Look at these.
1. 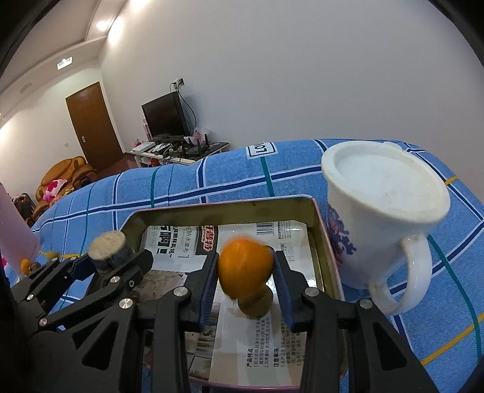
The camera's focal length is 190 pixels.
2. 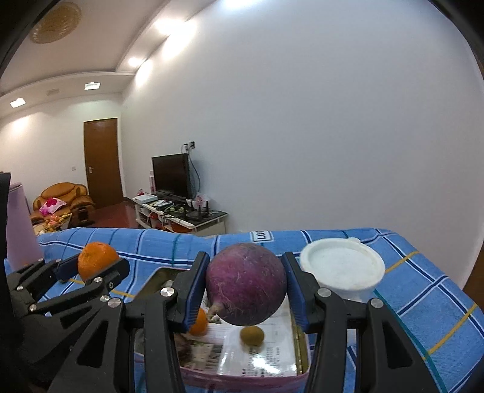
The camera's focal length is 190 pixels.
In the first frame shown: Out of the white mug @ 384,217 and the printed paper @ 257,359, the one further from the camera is the printed paper.
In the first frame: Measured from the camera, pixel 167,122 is 62.9 inches away.
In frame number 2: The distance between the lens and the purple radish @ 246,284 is 3.1 inches.
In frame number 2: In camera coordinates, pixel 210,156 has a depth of 62.9 inches.
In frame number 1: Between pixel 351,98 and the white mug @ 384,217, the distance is 38.5 inches.
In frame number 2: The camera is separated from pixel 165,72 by 70.6 inches.
